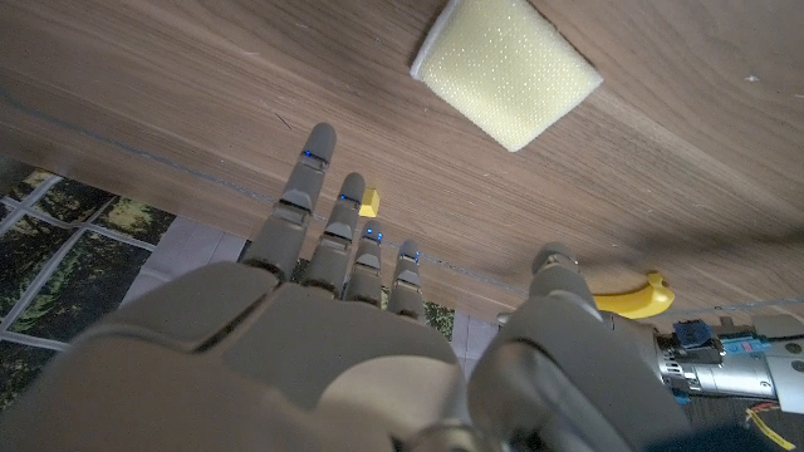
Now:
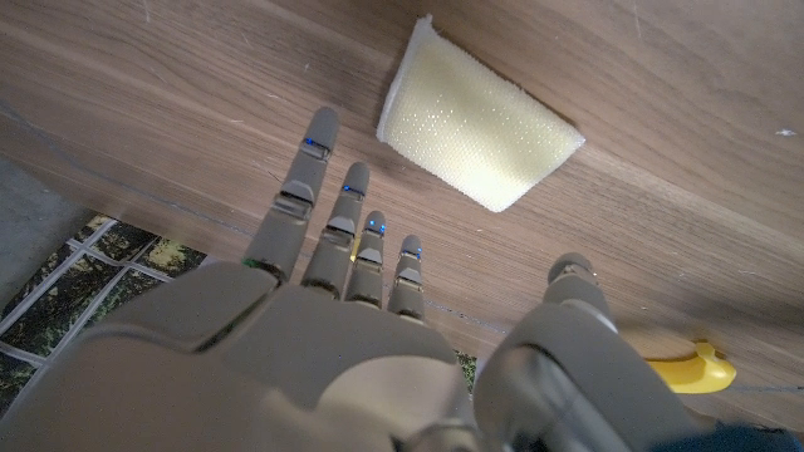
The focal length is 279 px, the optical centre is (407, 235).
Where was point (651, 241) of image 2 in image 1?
[632, 180]
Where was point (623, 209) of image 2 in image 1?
[616, 149]
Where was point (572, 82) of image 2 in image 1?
[600, 25]
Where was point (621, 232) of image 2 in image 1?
[609, 173]
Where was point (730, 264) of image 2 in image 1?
[688, 199]
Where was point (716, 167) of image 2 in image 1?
[696, 109]
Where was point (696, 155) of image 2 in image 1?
[684, 98]
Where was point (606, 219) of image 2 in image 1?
[600, 159]
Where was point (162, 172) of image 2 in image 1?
[140, 114]
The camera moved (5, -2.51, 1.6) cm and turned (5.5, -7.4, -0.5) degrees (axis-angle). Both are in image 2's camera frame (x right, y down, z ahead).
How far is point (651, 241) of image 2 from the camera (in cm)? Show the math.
Match in image 1: (632, 180)
Lens distortion: small
Without the rotation = (632, 180) rotated by (-5.5, 7.4, 0.5) degrees = (695, 205)
Parallax in x = 695 − 651 = 44 px
Pixels from centre = 695 − 407 = 288 px
Depth = (focal length × move right − pixels from centre × move ahead) / parallax = (279 × 5 − 288 × 1.6) / 44 = (1395 − 460.8) / 44 = 934.2 / 44 = 21.2 cm
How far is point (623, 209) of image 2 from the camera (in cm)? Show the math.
Match in image 1: (616, 149)
Lens distortion: small
Without the rotation = (616, 149) rotated by (-5.5, 7.4, 0.5) degrees = (673, 172)
Parallax in x = 673 − 623 = 50 px
Pixels from centre = 673 − 407 = 266 px
Depth = (focal length × move right − pixels from centre × move ahead) / parallax = (279 × 5 − 266 × 1.6) / 50 = (1395 − 425.6) / 50 = 969.4 / 50 = 19.4 cm
